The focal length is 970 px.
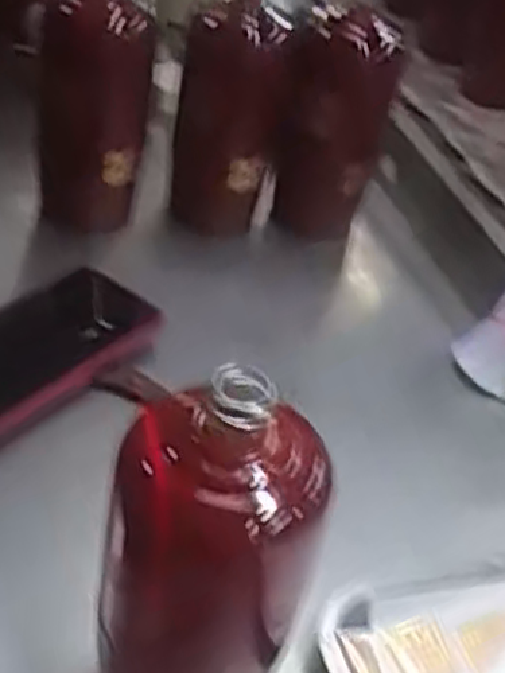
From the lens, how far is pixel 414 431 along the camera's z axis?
0.650m

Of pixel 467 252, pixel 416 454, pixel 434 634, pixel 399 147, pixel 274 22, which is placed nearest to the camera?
pixel 434 634

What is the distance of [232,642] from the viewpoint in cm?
38.7

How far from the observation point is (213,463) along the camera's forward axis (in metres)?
0.340

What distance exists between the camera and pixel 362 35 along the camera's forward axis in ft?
2.459

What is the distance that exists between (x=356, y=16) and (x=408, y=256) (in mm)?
329

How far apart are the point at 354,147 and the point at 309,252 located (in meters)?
0.091

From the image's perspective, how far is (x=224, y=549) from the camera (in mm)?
346

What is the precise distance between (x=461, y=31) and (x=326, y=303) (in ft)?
1.311

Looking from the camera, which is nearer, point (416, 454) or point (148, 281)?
point (416, 454)

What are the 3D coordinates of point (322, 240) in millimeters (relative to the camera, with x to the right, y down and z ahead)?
(58, -79, 816)

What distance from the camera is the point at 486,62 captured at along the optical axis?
995 mm

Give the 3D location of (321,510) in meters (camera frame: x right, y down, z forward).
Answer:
(0.025, 0.064, 0.353)

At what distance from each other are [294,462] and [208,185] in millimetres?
500

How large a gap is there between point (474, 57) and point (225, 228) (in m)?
0.362

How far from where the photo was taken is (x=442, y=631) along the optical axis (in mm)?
486

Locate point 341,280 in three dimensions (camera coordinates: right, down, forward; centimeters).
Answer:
(7.3, -4.5, 80.2)

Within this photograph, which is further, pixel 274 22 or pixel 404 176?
pixel 404 176

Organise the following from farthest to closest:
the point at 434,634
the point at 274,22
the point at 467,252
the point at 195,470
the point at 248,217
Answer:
the point at 467,252
the point at 248,217
the point at 274,22
the point at 434,634
the point at 195,470

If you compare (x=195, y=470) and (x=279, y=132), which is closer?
(x=195, y=470)

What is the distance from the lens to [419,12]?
110.8cm

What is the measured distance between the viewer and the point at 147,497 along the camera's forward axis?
1.170ft

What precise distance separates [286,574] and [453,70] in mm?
764
